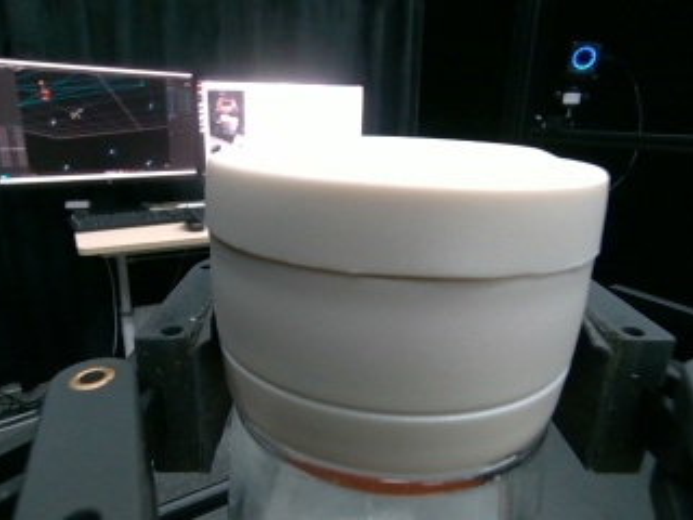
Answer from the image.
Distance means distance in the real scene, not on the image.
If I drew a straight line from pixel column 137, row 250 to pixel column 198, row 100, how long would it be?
2.8 feet

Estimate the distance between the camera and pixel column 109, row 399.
0.2 feet

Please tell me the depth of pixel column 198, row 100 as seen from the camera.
6.6 feet

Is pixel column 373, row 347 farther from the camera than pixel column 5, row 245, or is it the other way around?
pixel column 5, row 245

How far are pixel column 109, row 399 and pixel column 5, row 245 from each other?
7.3 feet

